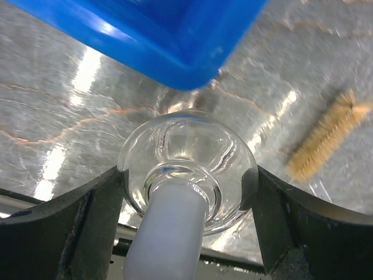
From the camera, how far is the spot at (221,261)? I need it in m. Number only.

0.316

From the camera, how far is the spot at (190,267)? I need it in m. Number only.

0.082

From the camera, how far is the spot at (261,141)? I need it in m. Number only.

0.213

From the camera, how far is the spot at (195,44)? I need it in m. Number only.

0.087

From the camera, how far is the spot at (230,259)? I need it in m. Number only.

0.317

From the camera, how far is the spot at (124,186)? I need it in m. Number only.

0.130

